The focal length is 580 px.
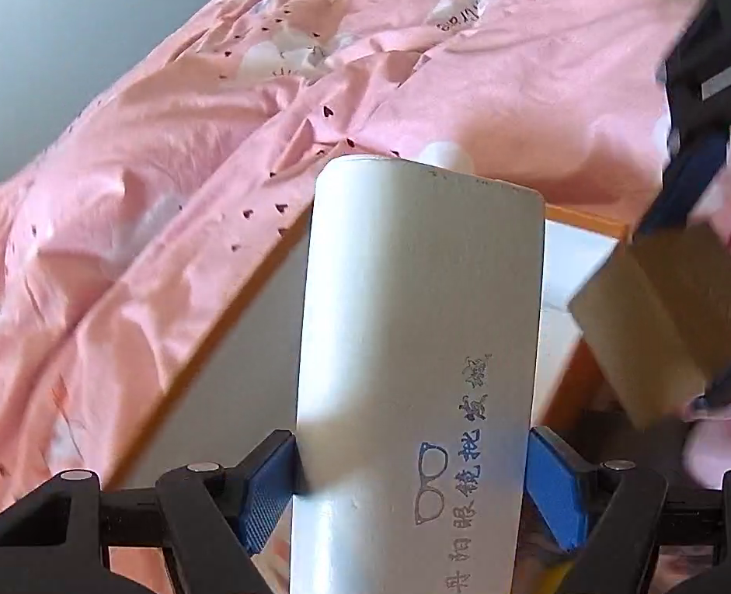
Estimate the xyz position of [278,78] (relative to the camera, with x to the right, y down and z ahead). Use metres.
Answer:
(-0.120, -0.292, 0.730)

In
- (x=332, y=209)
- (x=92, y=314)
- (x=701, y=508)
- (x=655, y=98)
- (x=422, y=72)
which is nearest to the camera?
(x=701, y=508)

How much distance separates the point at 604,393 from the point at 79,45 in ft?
6.50

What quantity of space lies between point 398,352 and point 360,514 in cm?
3.8

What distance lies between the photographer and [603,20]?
0.45 metres

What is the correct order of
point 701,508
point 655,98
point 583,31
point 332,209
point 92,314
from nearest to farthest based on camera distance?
1. point 701,508
2. point 332,209
3. point 655,98
4. point 583,31
5. point 92,314

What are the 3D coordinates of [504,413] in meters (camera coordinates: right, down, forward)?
(0.032, 0.027, 0.129)

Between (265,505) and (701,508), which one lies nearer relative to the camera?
(701,508)

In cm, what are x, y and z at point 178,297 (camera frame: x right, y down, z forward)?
(-18.9, 0.0, 56.4)

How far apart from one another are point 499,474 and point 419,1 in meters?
0.83

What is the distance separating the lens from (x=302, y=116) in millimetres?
636

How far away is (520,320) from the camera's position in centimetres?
13.2

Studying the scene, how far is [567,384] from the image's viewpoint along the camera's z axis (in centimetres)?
29.8

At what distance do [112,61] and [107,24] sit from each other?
0.14 meters

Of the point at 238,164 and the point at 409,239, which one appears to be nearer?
the point at 409,239

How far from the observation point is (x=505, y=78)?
0.47m

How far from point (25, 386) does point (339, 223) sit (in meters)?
0.59

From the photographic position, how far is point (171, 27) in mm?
1849

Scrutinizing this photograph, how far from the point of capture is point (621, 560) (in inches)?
2.60

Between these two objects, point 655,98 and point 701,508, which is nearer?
point 701,508

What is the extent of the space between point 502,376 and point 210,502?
0.07 m

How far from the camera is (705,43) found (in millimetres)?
167

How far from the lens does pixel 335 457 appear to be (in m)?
0.13
